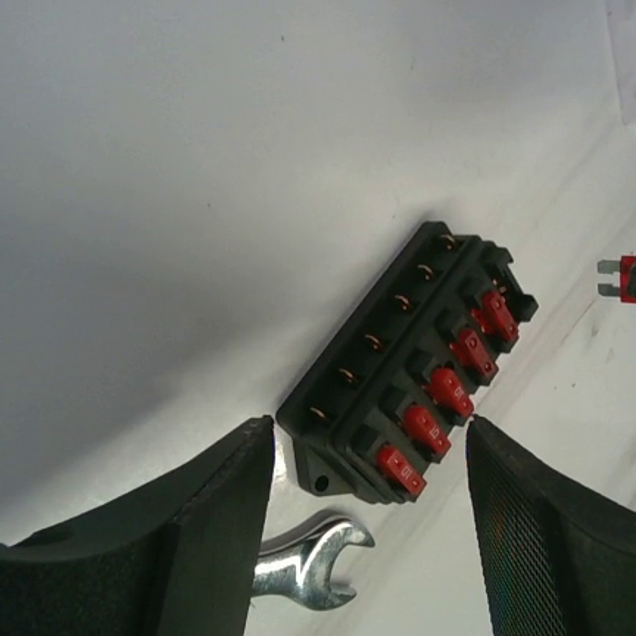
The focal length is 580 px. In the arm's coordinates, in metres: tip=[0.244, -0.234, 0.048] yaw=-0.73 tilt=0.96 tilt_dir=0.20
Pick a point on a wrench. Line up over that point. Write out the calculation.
Wrench: pixel (296, 569)
Spot straight below the gripper: (268, 396)
Error right in the picture: about 0.005 m
Error up in the picture: about -0.057 m
Picture right, in the arm's axes = (cos(yaw), sin(yaw)) = (cos(-0.73), sin(-0.73)) = (0.745, -0.667)
Picture up, in the arm's axes = (-sin(yaw), cos(yaw)) = (0.667, 0.745)
Move = error right * picture right + error up * picture up = 0.005 * (0.745, -0.667) + (-0.057) * (0.667, 0.745) = (-0.034, -0.046) m
Goal = tip + move = (0.244, -0.234) + (-0.034, -0.046) = (0.210, -0.280) m
Length of the move = sqrt((-0.034)^2 + (-0.046)^2) = 0.057 m
Lined up before the move (within 0.02 m)? 0.057 >= 0.02, so no
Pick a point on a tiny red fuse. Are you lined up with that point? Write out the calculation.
Tiny red fuse: pixel (423, 429)
Spot straight below the gripper: (268, 396)
Error right in the picture: about 0.032 m
Error up in the picture: about -0.009 m
Picture right, in the arm's axes = (cos(yaw), sin(yaw)) = (cos(-0.73), sin(-0.73)) = (0.745, -0.667)
Picture up, in the arm's axes = (-sin(yaw), cos(yaw)) = (0.667, 0.745)
Move = error right * picture right + error up * picture up = 0.032 * (0.745, -0.667) + (-0.009) * (0.667, 0.745) = (0.018, -0.028) m
Goal = tip + move = (0.244, -0.234) + (0.018, -0.028) = (0.262, -0.262) m
Length of the move = sqrt(0.018^2 + (-0.028)^2) = 0.033 m
Lined up (within 0.02 m)? 0.033 >= 0.02, so no
